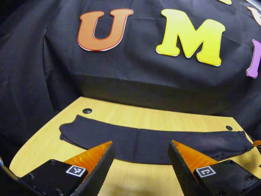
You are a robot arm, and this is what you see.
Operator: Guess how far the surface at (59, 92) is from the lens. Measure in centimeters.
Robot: Roughly 69.2 centimeters
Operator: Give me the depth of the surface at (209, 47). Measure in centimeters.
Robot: Roughly 38.3 centimeters
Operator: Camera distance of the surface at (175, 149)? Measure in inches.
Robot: Roughly 4.5 inches
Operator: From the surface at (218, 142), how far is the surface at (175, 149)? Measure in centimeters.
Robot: Roughly 43.6 centimeters
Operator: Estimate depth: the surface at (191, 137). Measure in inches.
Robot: Roughly 16.0 inches
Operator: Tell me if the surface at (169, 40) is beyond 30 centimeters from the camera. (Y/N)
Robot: Y
